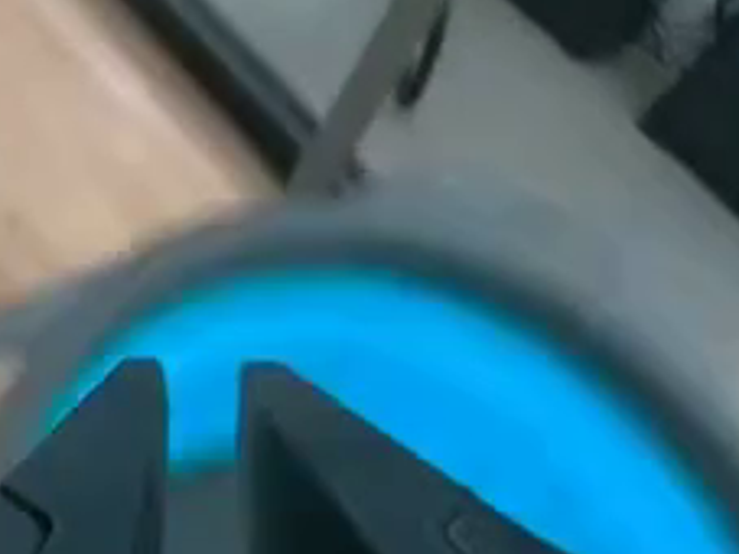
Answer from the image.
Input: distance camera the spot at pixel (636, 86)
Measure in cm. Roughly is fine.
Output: 254
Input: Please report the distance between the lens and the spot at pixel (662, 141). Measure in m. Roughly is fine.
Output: 2.42
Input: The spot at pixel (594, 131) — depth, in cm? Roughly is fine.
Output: 233
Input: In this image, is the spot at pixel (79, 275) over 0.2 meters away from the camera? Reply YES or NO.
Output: YES
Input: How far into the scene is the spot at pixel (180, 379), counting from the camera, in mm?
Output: 241
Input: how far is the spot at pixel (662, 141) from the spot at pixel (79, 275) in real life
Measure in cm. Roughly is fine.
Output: 223
